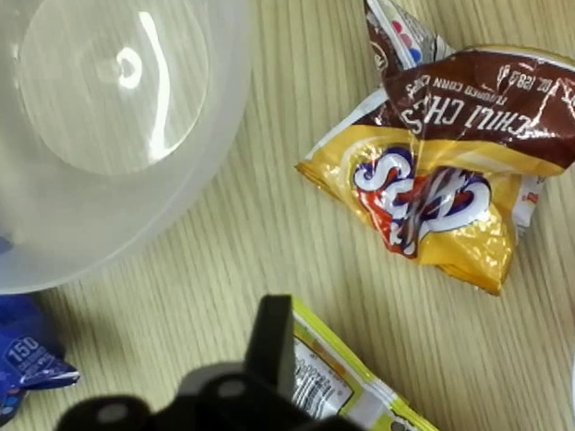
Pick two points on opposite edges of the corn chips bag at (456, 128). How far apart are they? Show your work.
Actual size ≈ 9.0 cm
Endpoints: (405, 257), (489, 47)
Size in the image = √((489 - 405)² + (257 - 47)²) = 226 px
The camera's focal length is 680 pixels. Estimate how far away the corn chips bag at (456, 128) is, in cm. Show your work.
Distance from the camera = focal length × actual size / size in the image = 680 × 9.0 / 226 = 27.1 cm
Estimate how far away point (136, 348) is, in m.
0.35
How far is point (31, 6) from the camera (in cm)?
34.3
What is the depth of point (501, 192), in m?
0.27
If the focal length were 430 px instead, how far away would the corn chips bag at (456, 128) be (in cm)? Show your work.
Distance from the camera = focal length × actual size / size in the image = 430 × 9.0 / 226 = 17.1 cm
